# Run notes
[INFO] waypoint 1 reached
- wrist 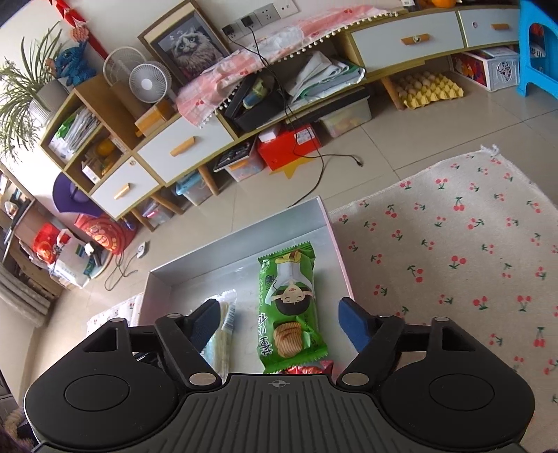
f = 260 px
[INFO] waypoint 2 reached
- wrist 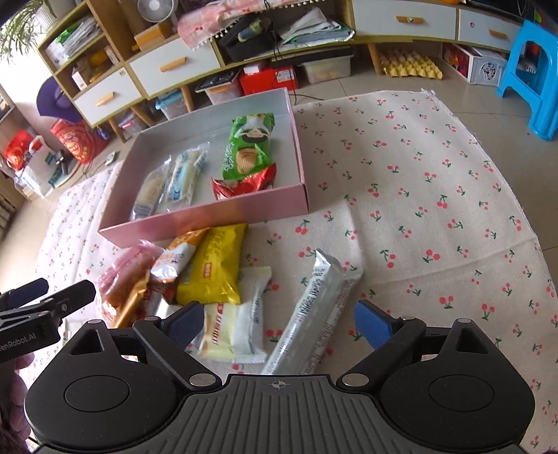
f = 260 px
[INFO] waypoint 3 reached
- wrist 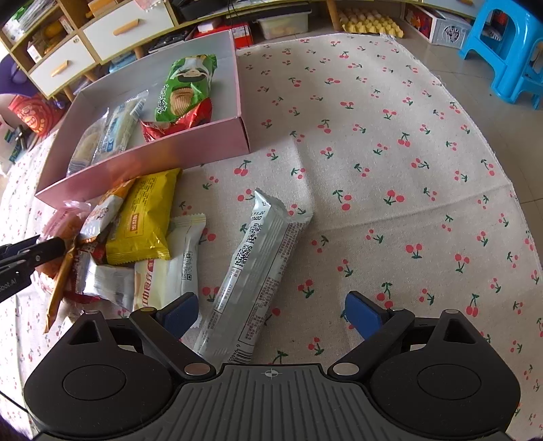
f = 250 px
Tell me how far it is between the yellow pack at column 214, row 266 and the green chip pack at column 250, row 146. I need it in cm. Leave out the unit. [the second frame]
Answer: 13.5
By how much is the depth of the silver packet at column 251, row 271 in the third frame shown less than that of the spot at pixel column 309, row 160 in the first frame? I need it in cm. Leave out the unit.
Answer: 80.8
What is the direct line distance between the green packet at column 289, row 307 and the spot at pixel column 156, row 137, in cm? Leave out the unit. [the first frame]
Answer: 92.2
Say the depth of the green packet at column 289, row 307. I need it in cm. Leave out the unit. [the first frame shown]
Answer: 20.2
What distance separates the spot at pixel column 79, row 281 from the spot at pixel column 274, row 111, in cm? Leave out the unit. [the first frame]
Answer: 167.5
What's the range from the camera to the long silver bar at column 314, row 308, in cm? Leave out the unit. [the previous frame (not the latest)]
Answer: 18.2
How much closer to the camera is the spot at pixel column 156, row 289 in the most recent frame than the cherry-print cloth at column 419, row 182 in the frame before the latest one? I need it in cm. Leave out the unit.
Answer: 8.3
